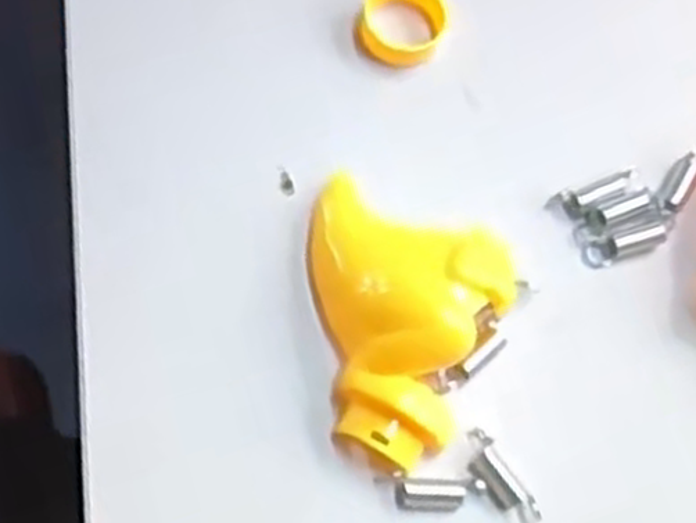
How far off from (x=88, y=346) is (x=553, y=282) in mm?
132

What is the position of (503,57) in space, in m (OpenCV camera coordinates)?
(0.049, -0.065, 0.336)

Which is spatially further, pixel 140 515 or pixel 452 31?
pixel 452 31

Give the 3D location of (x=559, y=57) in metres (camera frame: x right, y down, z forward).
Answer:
(0.067, -0.065, 0.339)

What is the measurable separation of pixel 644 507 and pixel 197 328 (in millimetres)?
130

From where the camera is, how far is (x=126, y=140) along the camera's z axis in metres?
0.305

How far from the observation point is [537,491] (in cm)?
28.8

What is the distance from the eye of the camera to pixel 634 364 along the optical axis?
1.006 feet

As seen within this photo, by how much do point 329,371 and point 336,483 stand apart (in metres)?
0.030

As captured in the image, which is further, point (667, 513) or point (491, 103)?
point (491, 103)

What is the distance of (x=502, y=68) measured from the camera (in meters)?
0.334

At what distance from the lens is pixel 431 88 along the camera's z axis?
32.6 cm

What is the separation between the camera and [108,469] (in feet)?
0.930

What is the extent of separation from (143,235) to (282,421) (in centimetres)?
6.5

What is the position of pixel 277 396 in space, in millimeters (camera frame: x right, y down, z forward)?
(-19, 37, 293)

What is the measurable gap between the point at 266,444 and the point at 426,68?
12.4 cm

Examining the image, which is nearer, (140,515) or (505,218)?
(140,515)

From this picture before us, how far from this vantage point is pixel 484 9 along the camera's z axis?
0.339m

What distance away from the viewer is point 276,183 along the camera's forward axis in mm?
308

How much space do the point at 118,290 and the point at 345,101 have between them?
0.289 feet

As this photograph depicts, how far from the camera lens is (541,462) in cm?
29.2
